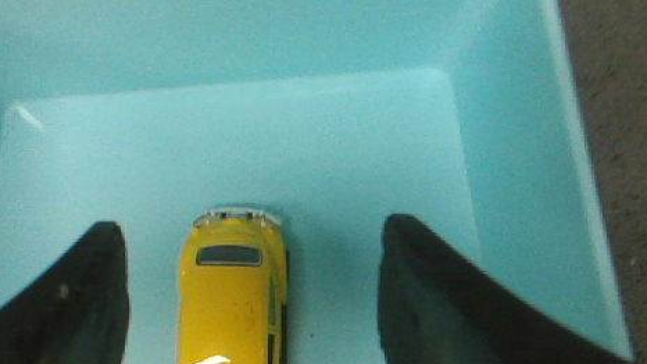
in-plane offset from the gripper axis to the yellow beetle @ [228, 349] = 0.5 centimetres to the left; 9.8 centimetres down
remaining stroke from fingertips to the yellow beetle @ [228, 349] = 10.4 centimetres
